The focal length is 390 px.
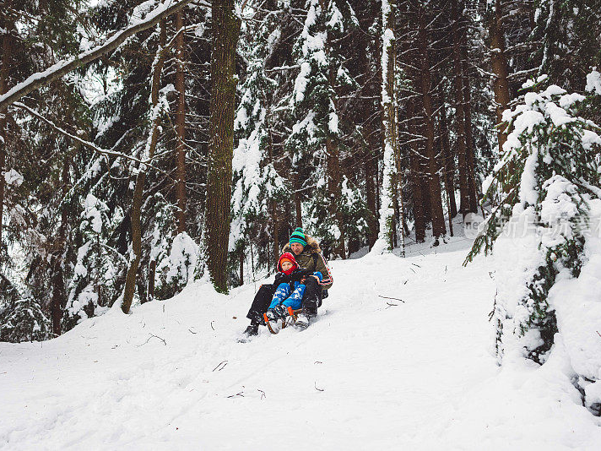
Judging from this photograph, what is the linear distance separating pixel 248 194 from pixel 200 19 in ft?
17.9

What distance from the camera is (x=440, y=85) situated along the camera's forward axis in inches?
678

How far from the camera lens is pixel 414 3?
1429 cm

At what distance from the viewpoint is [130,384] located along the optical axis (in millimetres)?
3971

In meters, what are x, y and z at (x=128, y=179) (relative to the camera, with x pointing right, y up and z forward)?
(-5.25, 1.41, 12.12)

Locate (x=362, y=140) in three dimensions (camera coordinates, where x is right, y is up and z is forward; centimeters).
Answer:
(205, 279, 1276)

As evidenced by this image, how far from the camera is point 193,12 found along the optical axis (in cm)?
1170

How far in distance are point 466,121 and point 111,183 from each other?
1374cm

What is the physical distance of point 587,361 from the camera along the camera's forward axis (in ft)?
6.48

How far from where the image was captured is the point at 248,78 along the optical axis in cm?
1278

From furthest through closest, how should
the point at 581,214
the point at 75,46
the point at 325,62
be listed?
the point at 325,62
the point at 75,46
the point at 581,214

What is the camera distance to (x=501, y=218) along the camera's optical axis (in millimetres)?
2649

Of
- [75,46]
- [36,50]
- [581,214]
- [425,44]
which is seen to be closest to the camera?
[581,214]

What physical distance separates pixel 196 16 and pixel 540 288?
12278mm

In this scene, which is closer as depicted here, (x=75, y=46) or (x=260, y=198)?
(x=75, y=46)

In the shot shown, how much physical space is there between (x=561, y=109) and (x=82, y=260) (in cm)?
1278

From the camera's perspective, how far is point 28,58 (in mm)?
8605

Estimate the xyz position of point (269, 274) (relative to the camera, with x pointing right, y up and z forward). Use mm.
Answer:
(-743, -1201, 9498)

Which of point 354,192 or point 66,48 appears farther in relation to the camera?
point 354,192

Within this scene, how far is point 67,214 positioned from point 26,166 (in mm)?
4548

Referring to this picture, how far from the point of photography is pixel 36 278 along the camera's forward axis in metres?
14.2

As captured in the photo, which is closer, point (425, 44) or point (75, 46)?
point (75, 46)

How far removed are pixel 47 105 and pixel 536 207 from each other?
7644mm
